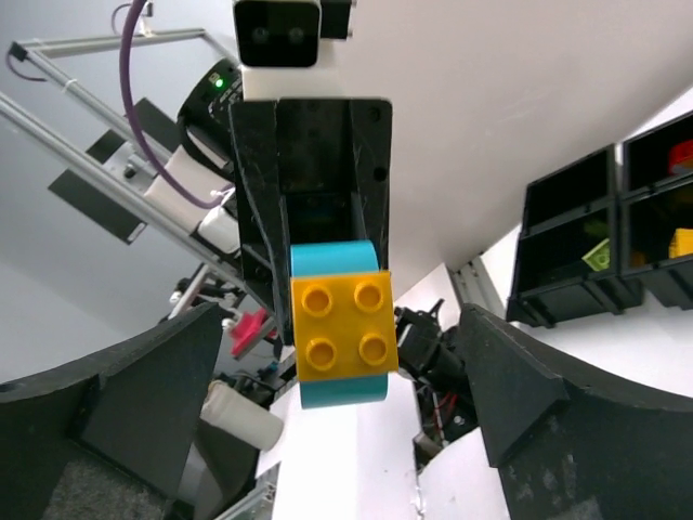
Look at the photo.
[request] What's the range from the camera to point <412, 210>?
[reply] 33.3 inches
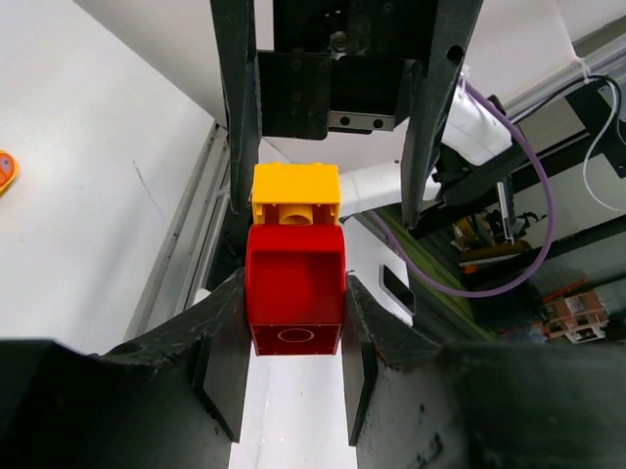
[request] What's the range from the camera to point <449, 240>?
[reply] 187.0 inches
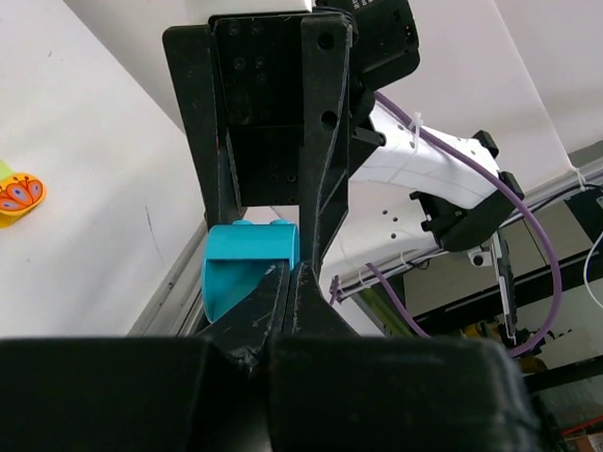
[request] What's the range from the camera to point <332, 439>?
[reply] 1.1 inches
